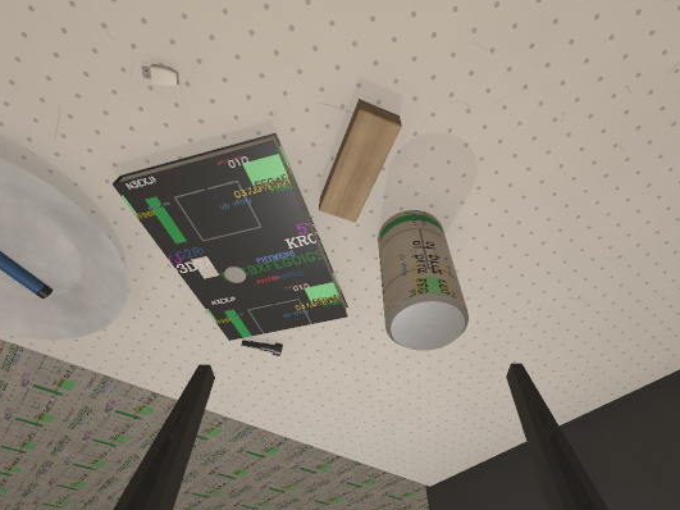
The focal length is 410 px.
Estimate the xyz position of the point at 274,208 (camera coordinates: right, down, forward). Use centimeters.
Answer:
(-5.8, -4.2, 37.4)

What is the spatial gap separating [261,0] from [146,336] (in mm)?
400

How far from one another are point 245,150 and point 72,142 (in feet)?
0.485

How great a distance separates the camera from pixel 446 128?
0.340 m

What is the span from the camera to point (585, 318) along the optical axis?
18.92 inches

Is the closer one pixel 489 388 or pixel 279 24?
pixel 279 24

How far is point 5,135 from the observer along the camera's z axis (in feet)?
1.168

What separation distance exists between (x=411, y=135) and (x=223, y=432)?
2118 millimetres

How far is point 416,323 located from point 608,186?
0.762 ft

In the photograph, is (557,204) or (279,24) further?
(557,204)

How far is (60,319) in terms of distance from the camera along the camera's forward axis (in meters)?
0.478

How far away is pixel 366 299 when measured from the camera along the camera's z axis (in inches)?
18.38

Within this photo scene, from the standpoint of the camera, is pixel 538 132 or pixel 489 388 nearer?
pixel 538 132

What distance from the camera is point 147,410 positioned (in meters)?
1.964

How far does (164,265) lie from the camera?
1.448 ft

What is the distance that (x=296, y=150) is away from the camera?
0.356 m

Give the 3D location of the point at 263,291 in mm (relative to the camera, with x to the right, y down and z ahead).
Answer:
(-81, 39, 439)
